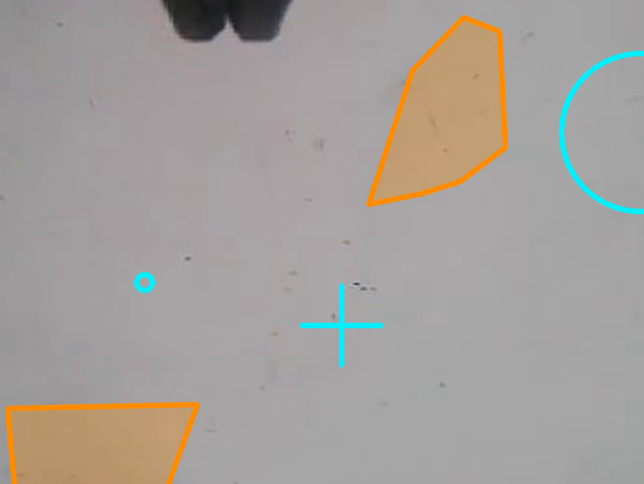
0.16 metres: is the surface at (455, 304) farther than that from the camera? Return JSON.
{"answer": true}
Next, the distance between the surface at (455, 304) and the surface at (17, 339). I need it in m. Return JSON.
{"answer_m": 0.151}
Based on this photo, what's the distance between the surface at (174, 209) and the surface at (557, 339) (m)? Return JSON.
{"answer_m": 0.163}
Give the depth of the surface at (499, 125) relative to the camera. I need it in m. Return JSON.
{"answer_m": 0.277}
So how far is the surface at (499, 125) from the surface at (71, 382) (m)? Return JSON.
{"answer_m": 0.169}
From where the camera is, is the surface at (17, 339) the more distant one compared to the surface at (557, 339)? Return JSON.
{"answer": false}
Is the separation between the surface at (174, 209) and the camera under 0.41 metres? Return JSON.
{"answer": true}
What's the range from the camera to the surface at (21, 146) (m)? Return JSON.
{"answer_m": 0.246}
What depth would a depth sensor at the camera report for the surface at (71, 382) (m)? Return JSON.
{"answer_m": 0.318}
